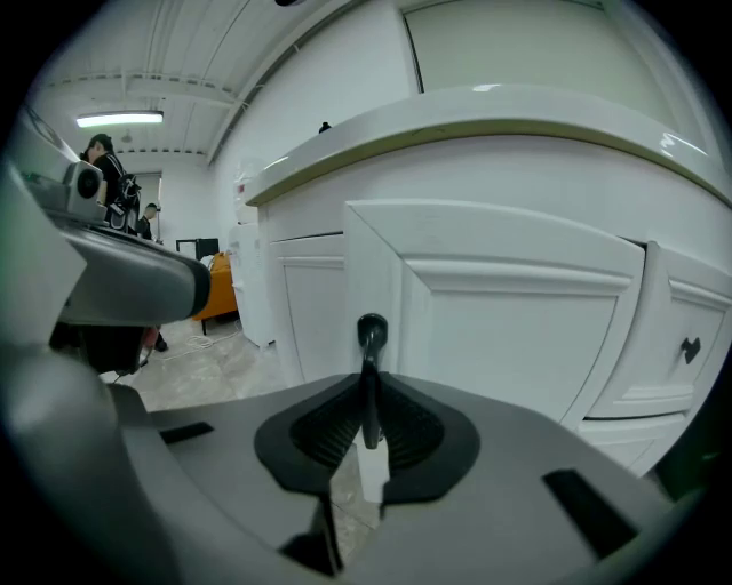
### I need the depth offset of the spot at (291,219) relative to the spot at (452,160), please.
About 152 mm.

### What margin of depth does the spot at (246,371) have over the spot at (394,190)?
About 659 mm.

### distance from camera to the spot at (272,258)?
About 355 mm.

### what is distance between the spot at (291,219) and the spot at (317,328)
About 211 mm.

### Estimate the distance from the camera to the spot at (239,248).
About 944 mm.

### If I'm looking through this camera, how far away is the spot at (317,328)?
About 320 mm.

